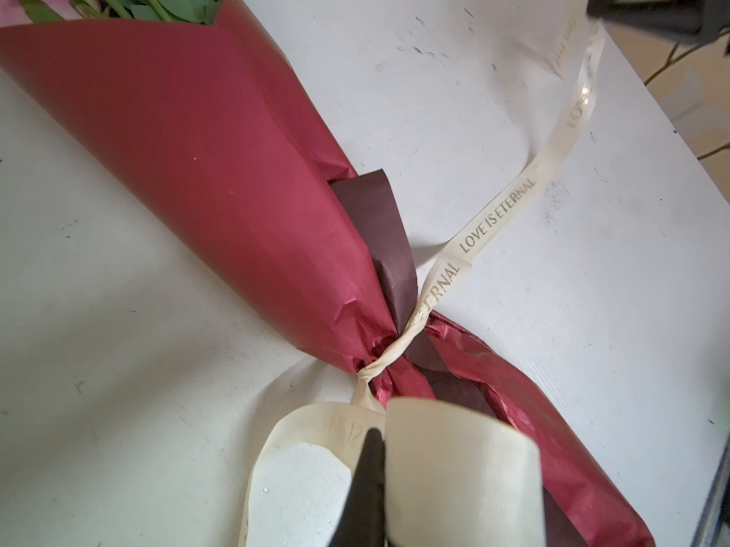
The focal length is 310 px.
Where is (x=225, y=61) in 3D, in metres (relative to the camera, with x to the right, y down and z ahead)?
(-0.060, -0.087, 0.139)

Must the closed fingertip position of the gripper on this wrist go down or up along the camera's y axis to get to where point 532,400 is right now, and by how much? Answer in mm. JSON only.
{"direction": "down", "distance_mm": 25}

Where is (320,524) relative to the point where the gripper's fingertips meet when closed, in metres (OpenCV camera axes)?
(-0.032, 0.088, 0.090)

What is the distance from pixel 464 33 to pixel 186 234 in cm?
34.1

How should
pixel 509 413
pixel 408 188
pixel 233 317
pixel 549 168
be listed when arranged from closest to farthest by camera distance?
pixel 509 413 < pixel 233 317 < pixel 408 188 < pixel 549 168

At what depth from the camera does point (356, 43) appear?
0.280m

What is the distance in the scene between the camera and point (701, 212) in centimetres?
36.3

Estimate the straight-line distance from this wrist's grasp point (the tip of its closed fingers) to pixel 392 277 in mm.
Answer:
90

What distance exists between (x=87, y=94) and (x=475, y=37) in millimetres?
348

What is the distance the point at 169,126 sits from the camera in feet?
0.456

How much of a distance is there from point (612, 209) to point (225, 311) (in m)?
0.391

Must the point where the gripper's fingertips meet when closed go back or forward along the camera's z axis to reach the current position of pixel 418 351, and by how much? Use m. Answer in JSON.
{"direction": "forward", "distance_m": 0.089}

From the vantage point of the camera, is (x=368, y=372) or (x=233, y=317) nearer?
(x=368, y=372)

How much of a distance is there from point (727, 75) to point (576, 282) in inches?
15.72

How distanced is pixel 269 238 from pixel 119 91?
8.2 cm

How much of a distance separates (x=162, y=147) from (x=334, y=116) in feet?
0.486

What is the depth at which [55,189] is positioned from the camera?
0.194 meters

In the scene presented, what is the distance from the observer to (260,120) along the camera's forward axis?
0.469 feet

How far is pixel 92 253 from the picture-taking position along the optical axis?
19.1 cm

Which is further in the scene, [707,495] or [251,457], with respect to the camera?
[707,495]

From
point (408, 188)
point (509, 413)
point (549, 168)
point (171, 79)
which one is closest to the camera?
point (171, 79)

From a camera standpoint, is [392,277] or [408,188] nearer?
[392,277]

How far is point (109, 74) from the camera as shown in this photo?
136 millimetres

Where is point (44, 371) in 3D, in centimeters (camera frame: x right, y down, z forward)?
(-16.5, 4.8, 17.3)

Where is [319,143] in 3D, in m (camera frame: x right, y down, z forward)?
(-0.023, -0.064, 0.164)

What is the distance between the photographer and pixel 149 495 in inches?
6.68

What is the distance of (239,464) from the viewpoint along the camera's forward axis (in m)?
0.182
